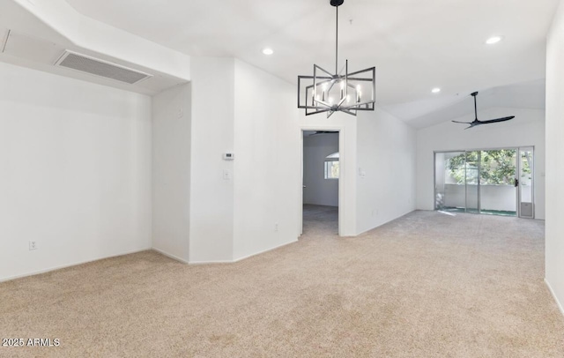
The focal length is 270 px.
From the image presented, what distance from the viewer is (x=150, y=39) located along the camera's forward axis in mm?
3115

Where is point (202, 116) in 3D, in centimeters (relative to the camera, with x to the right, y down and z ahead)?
(-106, -83, 358)

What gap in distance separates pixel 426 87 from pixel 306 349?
4755mm

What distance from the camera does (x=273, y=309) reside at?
7.80ft

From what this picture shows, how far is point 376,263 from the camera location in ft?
11.9

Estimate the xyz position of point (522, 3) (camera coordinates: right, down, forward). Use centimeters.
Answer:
(218, -159, 244)

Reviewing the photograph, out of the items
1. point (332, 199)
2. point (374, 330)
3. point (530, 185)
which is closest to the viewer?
point (374, 330)

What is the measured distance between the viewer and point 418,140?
9.16 metres

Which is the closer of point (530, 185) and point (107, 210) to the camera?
point (107, 210)

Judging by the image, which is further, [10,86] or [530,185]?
[530,185]

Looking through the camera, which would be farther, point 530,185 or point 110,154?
point 530,185

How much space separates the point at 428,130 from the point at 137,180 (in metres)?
8.75

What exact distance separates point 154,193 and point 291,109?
2576mm

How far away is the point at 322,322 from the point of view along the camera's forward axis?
2.16 meters

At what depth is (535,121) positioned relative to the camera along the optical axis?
23.7ft

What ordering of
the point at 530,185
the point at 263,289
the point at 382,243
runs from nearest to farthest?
the point at 263,289 → the point at 382,243 → the point at 530,185

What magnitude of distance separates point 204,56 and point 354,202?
368 centimetres

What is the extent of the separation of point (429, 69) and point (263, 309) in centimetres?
396

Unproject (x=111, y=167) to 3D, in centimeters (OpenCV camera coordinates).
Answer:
(-244, -16, 385)

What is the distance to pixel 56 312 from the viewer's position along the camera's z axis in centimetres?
231

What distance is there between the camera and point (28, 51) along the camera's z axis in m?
2.75

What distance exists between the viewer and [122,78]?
3.47 metres

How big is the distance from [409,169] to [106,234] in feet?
26.5
